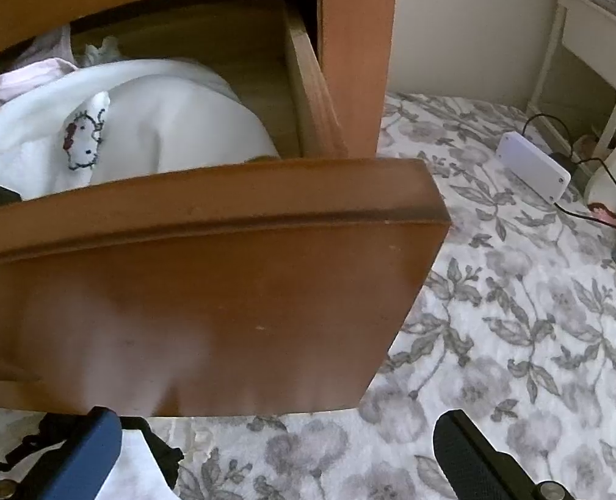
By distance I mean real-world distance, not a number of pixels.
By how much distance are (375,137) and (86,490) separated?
28.0 cm

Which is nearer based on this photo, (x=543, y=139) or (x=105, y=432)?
(x=105, y=432)

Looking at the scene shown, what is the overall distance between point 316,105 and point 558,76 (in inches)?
27.80

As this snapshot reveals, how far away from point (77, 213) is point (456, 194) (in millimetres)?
458

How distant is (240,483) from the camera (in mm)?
255

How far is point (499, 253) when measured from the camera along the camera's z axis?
399mm

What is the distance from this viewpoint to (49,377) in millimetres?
116

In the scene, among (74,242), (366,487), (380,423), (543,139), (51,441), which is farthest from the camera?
(543,139)

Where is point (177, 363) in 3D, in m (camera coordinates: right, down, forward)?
(-0.042, 0.036, 0.112)

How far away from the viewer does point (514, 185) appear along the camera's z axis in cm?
47.4

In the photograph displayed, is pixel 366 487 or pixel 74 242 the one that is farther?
pixel 366 487

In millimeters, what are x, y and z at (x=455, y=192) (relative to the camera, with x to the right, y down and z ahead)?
(190, -77, 456)

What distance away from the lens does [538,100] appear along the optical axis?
612 millimetres

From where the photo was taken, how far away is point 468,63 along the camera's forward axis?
0.58 meters

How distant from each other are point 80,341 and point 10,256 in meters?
0.04

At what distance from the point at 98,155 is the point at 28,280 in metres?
0.14

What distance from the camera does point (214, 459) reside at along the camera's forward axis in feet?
0.87

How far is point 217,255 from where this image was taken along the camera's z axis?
72mm

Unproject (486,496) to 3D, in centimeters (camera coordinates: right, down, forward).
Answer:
(4.7, 5.9, 7.1)

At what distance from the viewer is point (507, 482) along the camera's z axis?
0.07m

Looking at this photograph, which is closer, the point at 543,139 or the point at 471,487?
the point at 471,487

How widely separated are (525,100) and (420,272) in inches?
30.10

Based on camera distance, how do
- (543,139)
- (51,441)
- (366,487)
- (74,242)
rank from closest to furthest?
1. (74,242)
2. (51,441)
3. (366,487)
4. (543,139)
